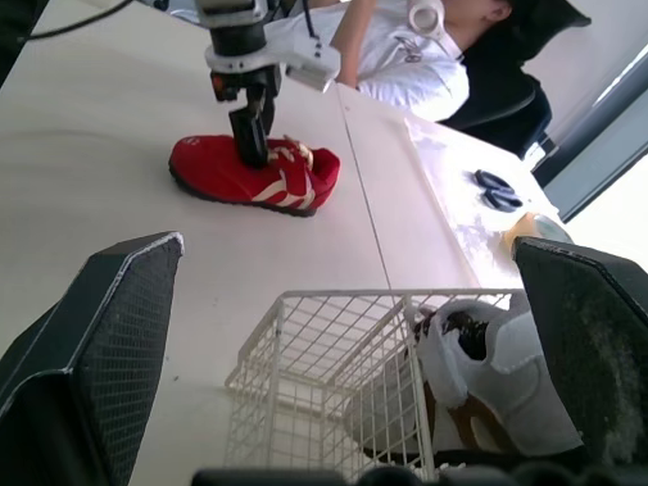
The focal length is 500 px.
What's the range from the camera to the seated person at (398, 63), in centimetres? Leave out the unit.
93.4
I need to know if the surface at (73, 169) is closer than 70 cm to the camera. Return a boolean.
true
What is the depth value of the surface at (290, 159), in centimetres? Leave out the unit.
43.4
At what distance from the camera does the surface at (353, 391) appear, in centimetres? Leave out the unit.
33.3
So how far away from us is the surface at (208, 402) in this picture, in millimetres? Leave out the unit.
304
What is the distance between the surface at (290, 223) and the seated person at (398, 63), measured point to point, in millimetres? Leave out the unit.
596
